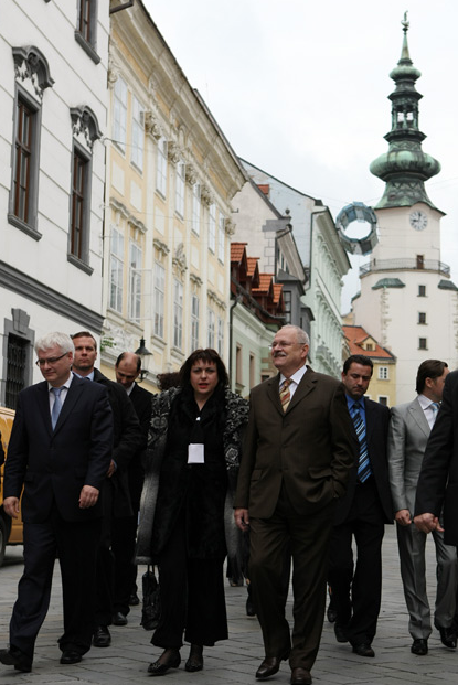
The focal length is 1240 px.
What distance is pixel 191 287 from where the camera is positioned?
3502 cm

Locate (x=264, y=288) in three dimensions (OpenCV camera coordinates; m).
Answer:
(1.38, -2.11, 48.19)

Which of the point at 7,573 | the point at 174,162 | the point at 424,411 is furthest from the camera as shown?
the point at 174,162

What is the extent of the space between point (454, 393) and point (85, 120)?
53.8 feet

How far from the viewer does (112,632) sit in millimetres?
8706

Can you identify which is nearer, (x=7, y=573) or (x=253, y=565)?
(x=253, y=565)

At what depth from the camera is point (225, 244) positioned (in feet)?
134

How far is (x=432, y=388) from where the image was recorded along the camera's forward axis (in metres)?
8.70

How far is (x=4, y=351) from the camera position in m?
17.1

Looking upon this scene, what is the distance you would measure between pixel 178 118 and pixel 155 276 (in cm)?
520

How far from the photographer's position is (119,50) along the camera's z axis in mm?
26492

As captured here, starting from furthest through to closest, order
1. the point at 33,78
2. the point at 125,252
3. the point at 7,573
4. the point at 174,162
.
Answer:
the point at 174,162 → the point at 125,252 → the point at 33,78 → the point at 7,573

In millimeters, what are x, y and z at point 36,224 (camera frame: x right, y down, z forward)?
(-2871, -1766, 18486)

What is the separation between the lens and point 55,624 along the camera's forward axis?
29.7 ft

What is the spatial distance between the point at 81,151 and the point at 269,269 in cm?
3290

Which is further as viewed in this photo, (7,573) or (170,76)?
(170,76)

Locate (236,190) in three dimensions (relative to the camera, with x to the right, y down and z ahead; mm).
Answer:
(262, -5158, 41894)

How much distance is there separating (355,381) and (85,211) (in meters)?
13.4

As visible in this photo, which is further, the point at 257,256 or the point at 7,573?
the point at 257,256

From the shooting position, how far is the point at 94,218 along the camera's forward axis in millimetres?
21690

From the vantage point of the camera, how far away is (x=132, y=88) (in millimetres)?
27791

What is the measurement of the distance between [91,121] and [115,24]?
5.51 meters

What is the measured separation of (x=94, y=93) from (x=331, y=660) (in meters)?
15.9
